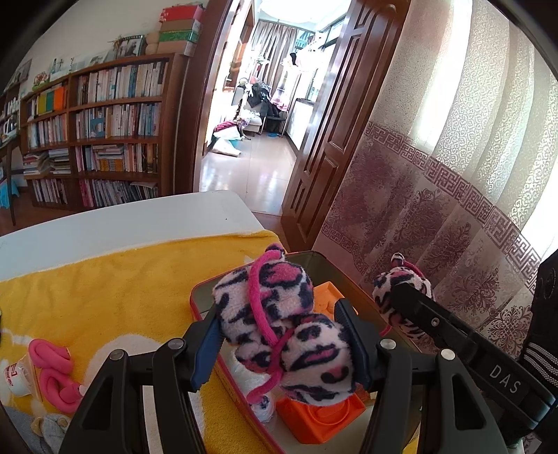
### Which of these is closer to the viewer: the spot at pixel x=388, y=199 or the spot at pixel x=281, y=320? Tell me briefly.
Going with the spot at pixel x=281, y=320.

### What's the range from the camera to the spot at pixel x=246, y=268? Use cm. Tell me briefly.
The camera is 10.4 centimetres from the spot at pixel x=246, y=268.

### What distance separates the spot at pixel x=336, y=261 from the camera? Use cm. Tell me briefly.
Somewhere near 82.7 centimetres.

### Depth to the spot at pixel x=363, y=119, please. Use cm. Tell me briefly.
74.5 centimetres or so.

